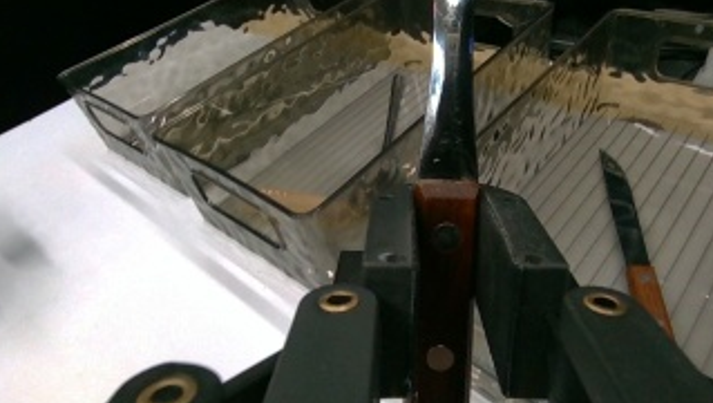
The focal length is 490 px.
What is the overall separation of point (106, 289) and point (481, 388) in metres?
0.253

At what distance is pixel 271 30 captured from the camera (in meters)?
0.569

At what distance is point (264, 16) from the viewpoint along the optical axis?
557mm

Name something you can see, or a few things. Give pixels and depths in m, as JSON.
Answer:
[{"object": "fork", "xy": [448, 88], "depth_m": 0.078}]

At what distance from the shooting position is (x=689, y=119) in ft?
1.053

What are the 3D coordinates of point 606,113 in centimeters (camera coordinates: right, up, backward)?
(19.2, 6.8, -35.6)

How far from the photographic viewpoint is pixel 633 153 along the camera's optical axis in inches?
12.54

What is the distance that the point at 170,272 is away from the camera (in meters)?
0.336

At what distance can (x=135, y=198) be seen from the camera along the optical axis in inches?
16.16

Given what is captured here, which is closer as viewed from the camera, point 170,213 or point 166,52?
point 170,213

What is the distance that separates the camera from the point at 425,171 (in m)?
0.083

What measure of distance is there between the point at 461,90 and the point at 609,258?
22.9 cm

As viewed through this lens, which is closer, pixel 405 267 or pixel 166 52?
pixel 405 267

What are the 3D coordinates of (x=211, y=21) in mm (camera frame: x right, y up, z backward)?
(-150, 187, -512)

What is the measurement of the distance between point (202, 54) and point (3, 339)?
1.028 feet

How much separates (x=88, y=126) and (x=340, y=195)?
15.69 inches

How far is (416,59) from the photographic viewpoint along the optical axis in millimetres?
472

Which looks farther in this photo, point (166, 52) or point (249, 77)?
point (166, 52)
